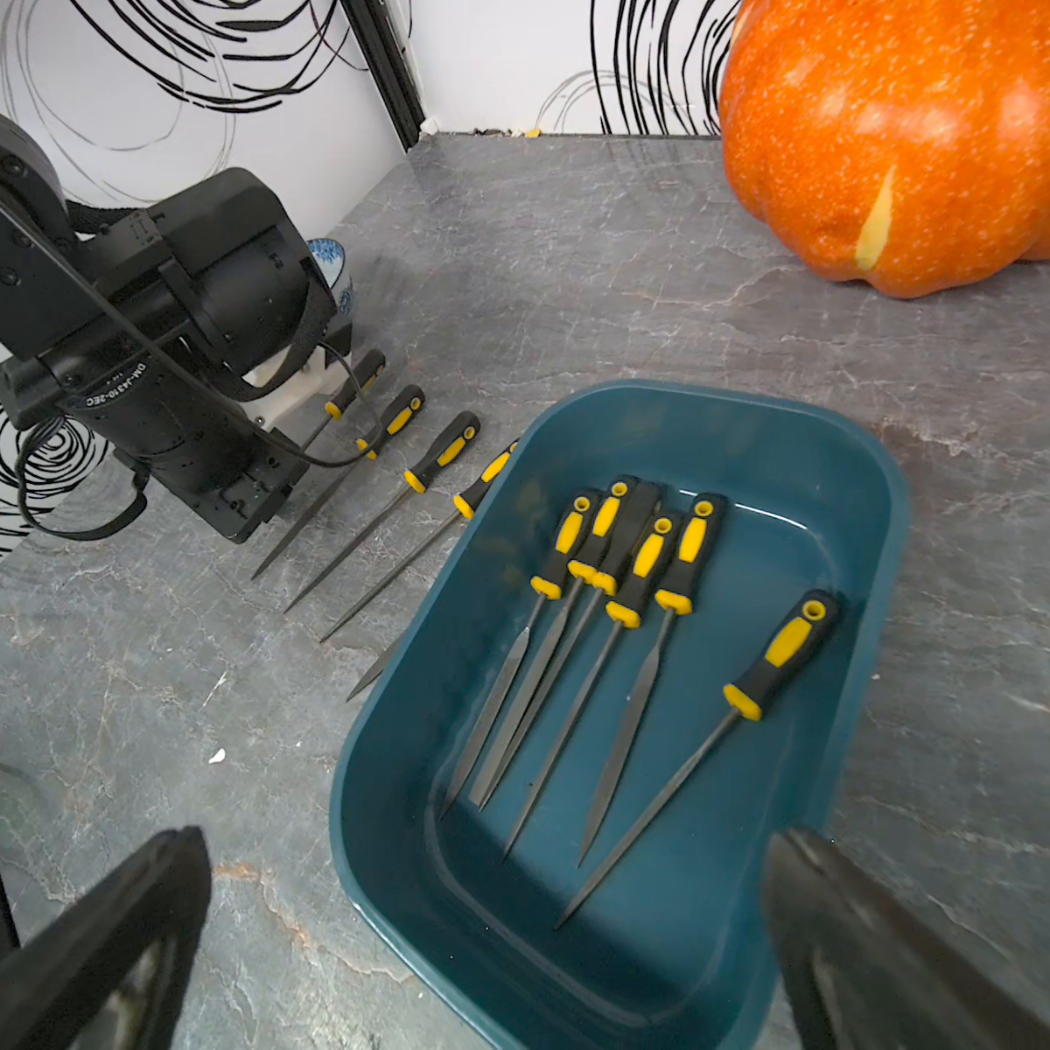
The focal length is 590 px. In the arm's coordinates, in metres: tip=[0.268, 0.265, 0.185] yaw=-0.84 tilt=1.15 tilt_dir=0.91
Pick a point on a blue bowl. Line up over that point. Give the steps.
Blue bowl: at (656, 971)
Spot straight below the gripper: (656, 942)
Offset right in the image ≈ -0.002 m
Offset up in the image ≈ -0.008 m
Image right, in the arm's axes = (cos(yaw), sin(yaw)) = (cos(-0.84), sin(-0.84)) = (0.667, -0.745)
Image up, in the arm's axes = (-sin(yaw), cos(yaw)) = (0.745, 0.667)
Move = offset right · image right + offset up · image up = -0.002 · (0.667, -0.745) + (-0.008) · (0.745, 0.667) = (-0.007, -0.004) m
New position = tip + move = (0.268, 0.265) + (-0.007, -0.004) = (0.261, 0.261) m
Length of the move = √((-0.007)² + (-0.004)²) = 0.008 m
Already lined up (within 0.02 m)? 0.008 < 0.02, so yes
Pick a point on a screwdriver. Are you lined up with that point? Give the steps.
Screwdriver: at (796, 640)
Spot straight below the gripper: (656, 942)
Offset right in the image ≈ 0.076 m
Offset up in the image ≈ 0.097 m
Image right, in the arm's axes = (cos(yaw), sin(yaw)) = (cos(-0.84), sin(-0.84)) = (0.667, -0.745)
Image up, in the arm's axes = (-sin(yaw), cos(yaw)) = (0.745, 0.667)
Move = offset right · image right + offset up · image up = 0.076 · (0.667, -0.745) + 0.097 · (0.745, 0.667) = (0.123, 0.008) m
New position = tip + move = (0.268, 0.265) + (0.123, 0.008) = (0.391, 0.273) m
Length of the move = √(0.123² + 0.008²) = 0.123 m
Lined up (within 0.02 m)? 0.123 ≥ 0.02, so no
